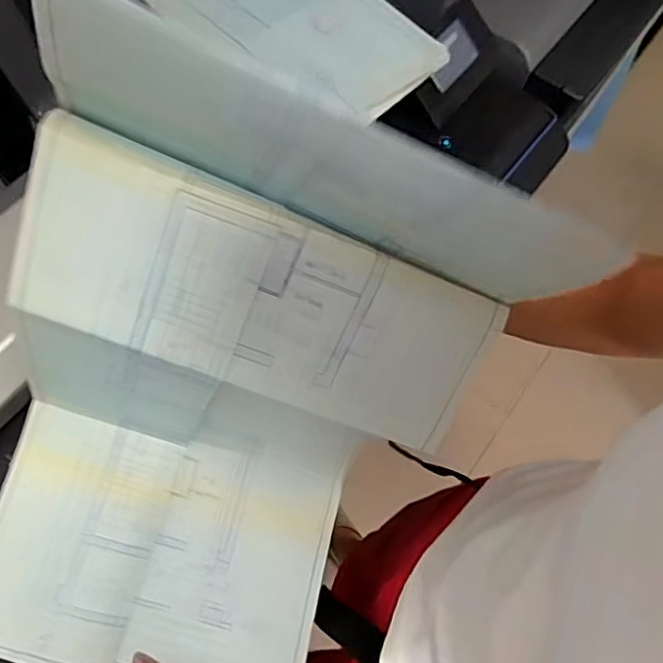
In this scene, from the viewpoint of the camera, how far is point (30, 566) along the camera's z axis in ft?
1.507

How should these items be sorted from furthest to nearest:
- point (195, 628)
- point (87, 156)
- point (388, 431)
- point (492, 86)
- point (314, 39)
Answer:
point (492, 86)
point (314, 39)
point (195, 628)
point (388, 431)
point (87, 156)

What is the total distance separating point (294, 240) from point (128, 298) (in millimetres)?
107

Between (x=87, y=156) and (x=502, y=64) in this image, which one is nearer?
(x=87, y=156)

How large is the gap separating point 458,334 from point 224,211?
16.5 centimetres

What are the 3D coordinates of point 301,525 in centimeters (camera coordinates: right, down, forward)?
(-3.4, 18.5, 53.7)

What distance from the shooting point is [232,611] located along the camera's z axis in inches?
19.99

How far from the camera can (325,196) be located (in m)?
0.332

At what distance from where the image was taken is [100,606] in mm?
475

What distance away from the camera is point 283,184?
336 millimetres

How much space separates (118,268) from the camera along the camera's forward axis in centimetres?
33.7

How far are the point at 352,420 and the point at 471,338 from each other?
0.093 meters

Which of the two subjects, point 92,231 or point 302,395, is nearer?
point 92,231

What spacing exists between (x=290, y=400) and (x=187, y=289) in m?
0.103

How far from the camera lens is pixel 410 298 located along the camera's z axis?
0.375 meters

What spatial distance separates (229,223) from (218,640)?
0.379 meters

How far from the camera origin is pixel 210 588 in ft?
1.674

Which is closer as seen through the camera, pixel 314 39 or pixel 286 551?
pixel 286 551

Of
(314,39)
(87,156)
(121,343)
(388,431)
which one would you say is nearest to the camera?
(87,156)

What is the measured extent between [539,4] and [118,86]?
1.011 m

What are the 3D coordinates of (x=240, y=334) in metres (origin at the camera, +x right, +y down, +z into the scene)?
(-0.062, 0.004, 0.366)

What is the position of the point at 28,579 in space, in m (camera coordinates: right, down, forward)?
(-0.266, 0.218, 0.457)

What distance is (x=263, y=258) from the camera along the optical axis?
35.2cm
